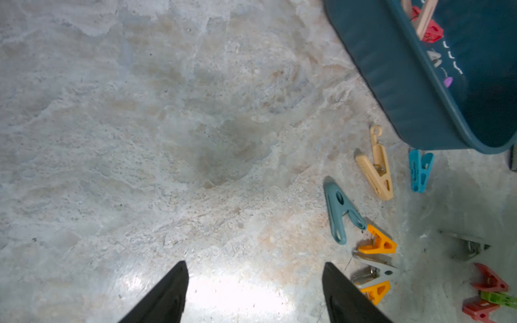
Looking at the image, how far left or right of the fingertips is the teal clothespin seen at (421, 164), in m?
right: 0.198 meters

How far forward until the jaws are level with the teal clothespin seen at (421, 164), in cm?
13.0 centimeters

